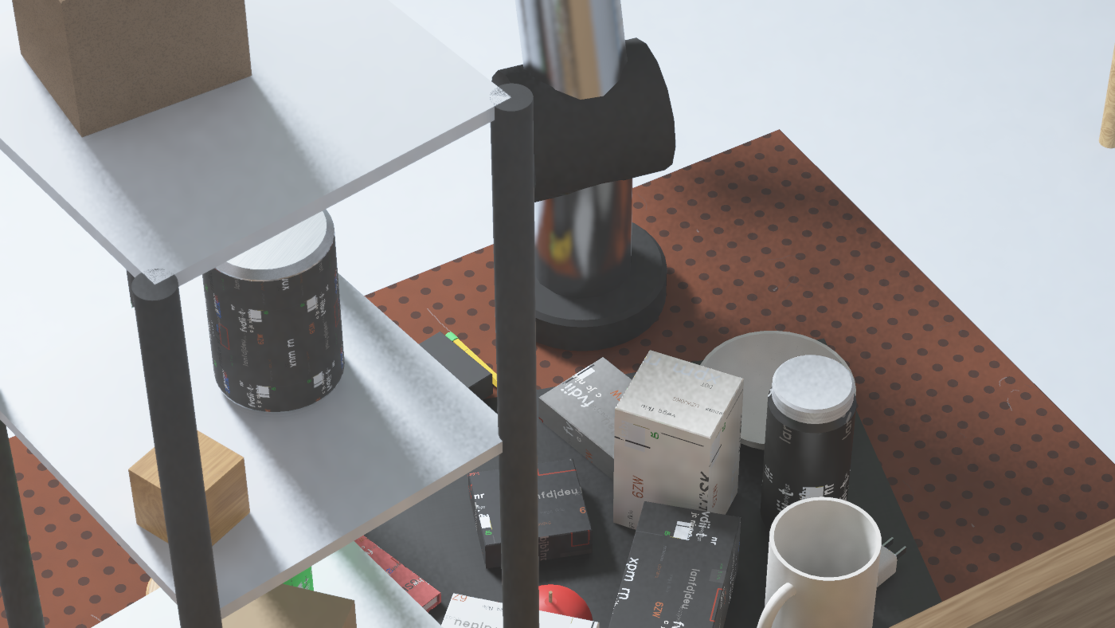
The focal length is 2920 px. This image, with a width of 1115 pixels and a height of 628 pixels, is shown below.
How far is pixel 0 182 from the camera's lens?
3783 mm

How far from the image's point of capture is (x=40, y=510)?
224.9 centimetres

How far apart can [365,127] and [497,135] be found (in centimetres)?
6.9

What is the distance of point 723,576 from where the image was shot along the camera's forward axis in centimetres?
212.0

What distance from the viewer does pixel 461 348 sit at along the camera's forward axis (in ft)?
7.75

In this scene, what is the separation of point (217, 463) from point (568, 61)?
75.1 centimetres

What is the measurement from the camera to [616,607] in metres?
2.10

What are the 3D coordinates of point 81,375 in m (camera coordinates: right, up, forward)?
(-0.270, -0.035, 1.659)

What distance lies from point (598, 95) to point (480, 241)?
1.47m

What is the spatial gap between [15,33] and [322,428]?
0.29 meters

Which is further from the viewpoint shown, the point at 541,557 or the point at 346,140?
the point at 541,557

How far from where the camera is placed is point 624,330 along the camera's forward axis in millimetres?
2363

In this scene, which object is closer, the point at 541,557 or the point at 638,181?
the point at 541,557

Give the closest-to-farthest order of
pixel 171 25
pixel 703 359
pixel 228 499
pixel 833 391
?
1. pixel 171 25
2. pixel 228 499
3. pixel 833 391
4. pixel 703 359

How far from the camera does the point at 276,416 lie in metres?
1.64

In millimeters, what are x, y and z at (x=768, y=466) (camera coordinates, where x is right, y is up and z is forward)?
(158, -114, 2182)

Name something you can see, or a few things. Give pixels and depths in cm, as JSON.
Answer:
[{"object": "box", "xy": [676, 438], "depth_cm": 214.3}, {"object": "can", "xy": [278, 319], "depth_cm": 158.2}]

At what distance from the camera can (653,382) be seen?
7.114 feet
